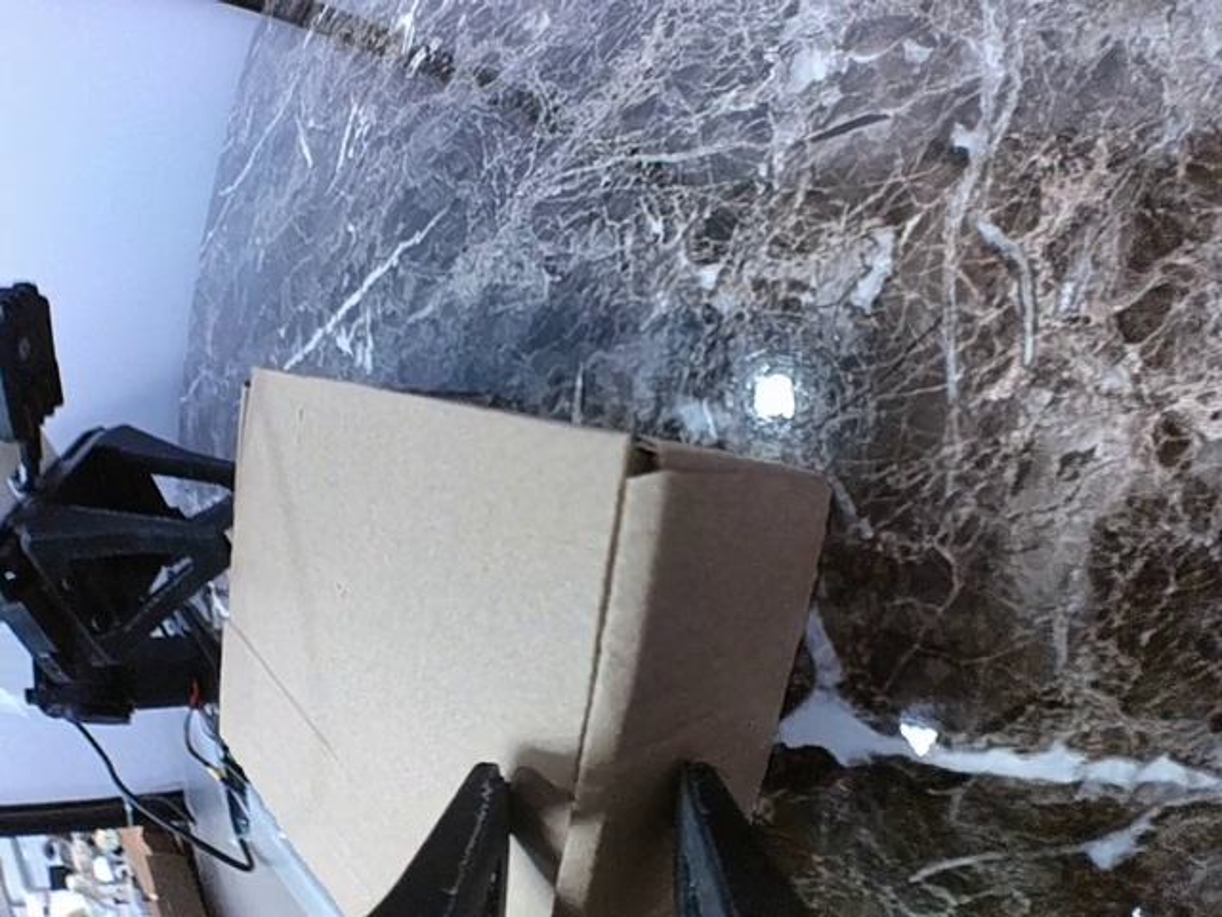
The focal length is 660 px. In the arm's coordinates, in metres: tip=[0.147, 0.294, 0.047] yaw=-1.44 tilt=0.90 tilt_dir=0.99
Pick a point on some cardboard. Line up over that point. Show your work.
Cardboard: at (558, 602)
Going straight down, the gripper lands at: (595, 792)
Error right in the picture ≈ 0.004 m
Error up in the picture ≈ 0.032 m
Picture right, in the arm's axes = (cos(yaw), sin(yaw)) = (cos(-1.44), sin(-1.44)) = (0.130, -0.991)
Picture up, in the arm's axes = (-sin(yaw), cos(yaw)) = (0.991, 0.130)
Move = error right * picture right + error up * picture up = 0.004 * (0.130, -0.991) + 0.032 * (0.991, 0.130) = (0.032, 0.000) m
Target = tip + move = (0.147, 0.294) + (0.032, 0.000) = (0.179, 0.294) m
Length of the move = sqrt(0.032^2 + 0.000^2) = 0.032 m
Lined up already (within 0.02 m)? 0.032 >= 0.02, so no
